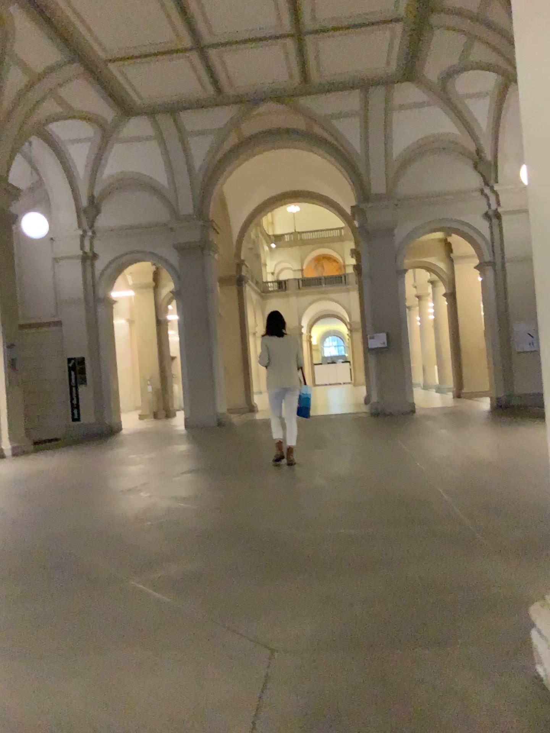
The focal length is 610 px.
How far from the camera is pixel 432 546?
10.7 ft

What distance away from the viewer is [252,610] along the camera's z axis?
8.43 ft

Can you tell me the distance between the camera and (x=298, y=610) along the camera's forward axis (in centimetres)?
253

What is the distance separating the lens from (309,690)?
189 cm

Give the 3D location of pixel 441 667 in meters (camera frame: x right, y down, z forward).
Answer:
(0.53, 0.98, 1.96)

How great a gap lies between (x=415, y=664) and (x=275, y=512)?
7.84 feet

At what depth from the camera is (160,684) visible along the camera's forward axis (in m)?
2.00

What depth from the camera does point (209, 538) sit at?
3.78 metres

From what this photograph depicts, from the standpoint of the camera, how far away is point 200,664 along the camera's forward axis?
2.12 m

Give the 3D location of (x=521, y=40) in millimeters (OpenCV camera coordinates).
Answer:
(721, -954, 1788)

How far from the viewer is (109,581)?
308cm

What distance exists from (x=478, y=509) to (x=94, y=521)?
2697 millimetres

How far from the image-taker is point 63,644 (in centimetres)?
237

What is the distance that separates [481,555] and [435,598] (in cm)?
64

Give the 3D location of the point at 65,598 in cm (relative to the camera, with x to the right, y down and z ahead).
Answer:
(-100, 111, 288)
